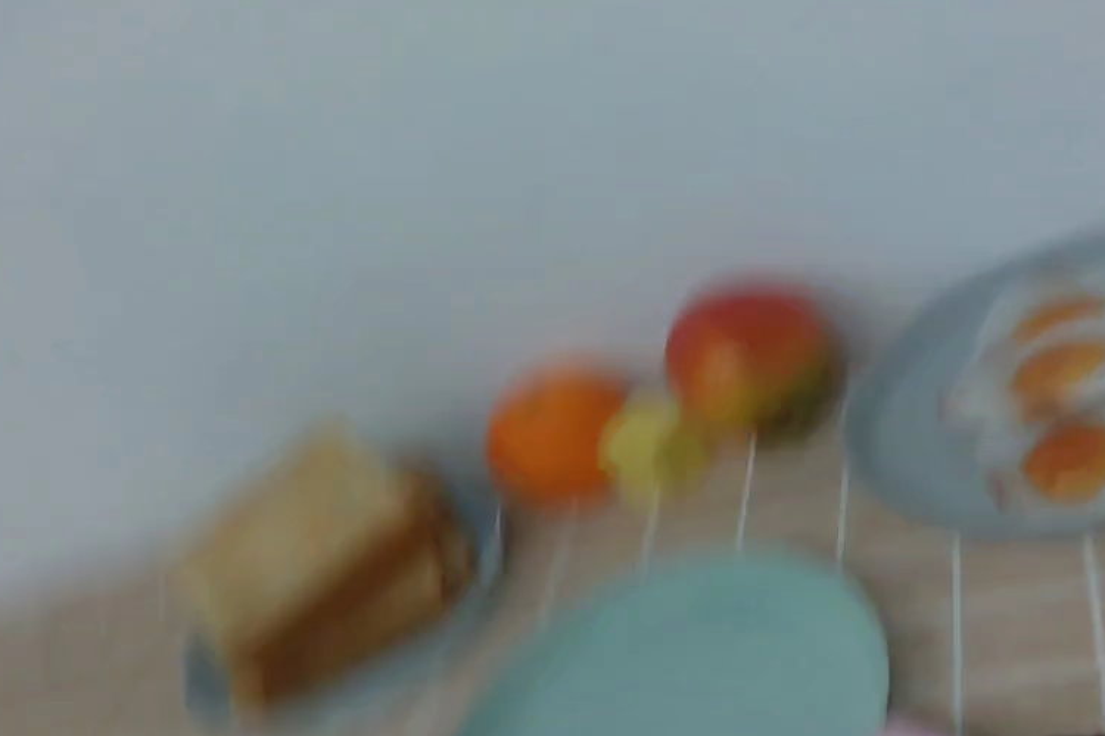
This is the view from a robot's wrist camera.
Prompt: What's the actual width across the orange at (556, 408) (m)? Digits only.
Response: 0.057

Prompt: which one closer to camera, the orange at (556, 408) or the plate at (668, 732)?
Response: plate

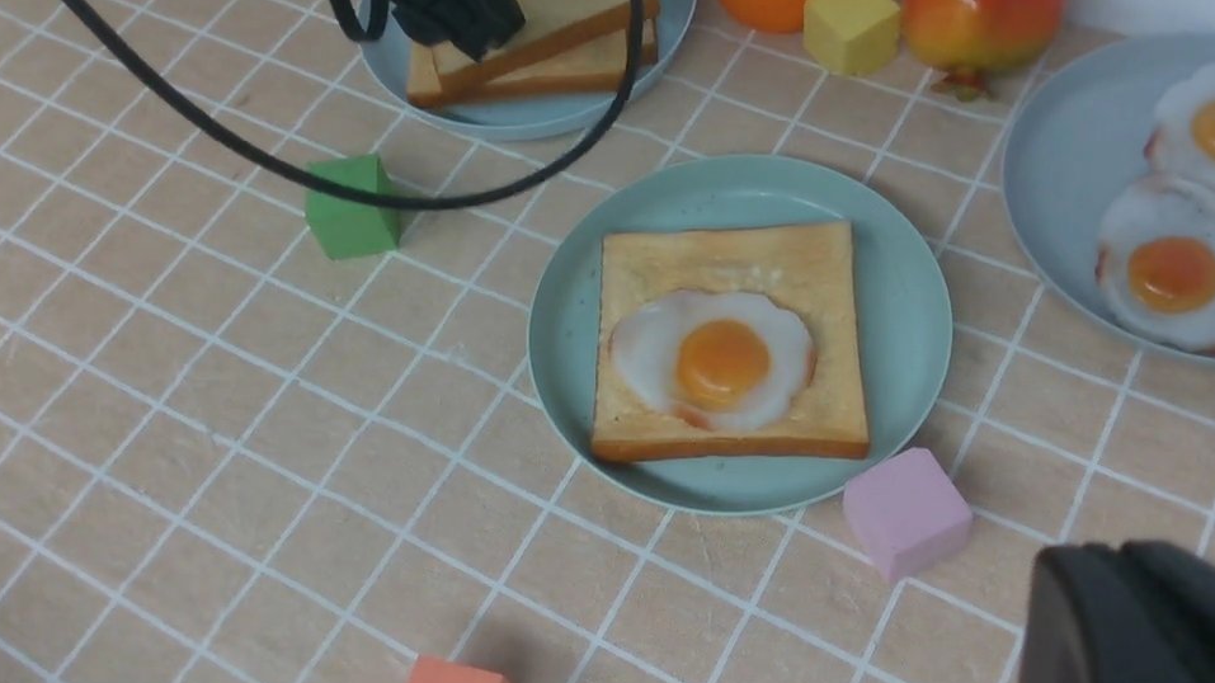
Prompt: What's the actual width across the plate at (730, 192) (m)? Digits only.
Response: 0.187

